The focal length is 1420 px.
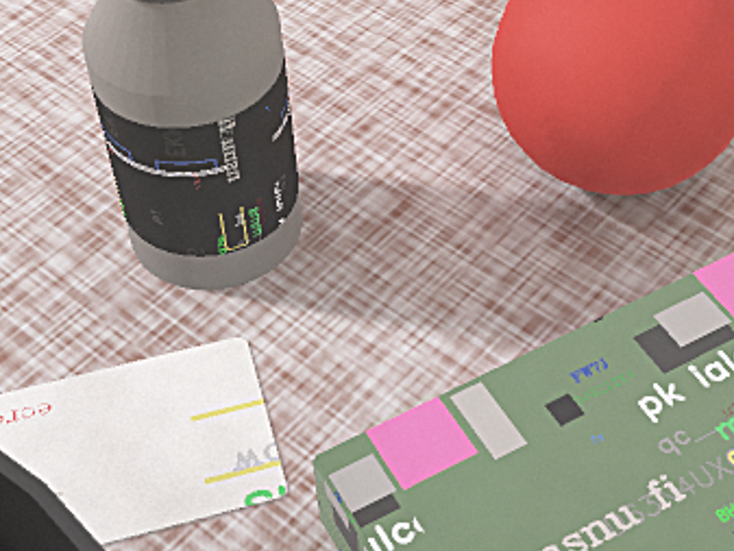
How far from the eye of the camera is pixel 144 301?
0.410 m

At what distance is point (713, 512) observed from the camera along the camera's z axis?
325mm

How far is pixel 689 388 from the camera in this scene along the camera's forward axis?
0.347 metres

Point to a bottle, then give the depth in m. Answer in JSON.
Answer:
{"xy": [192, 96], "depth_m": 0.355}

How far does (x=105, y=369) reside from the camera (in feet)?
1.293

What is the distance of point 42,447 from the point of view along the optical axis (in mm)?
378

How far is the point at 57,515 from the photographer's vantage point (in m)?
0.232

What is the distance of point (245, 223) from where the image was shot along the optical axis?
39.4cm

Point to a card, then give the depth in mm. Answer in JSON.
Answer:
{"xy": [142, 438], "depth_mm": 379}
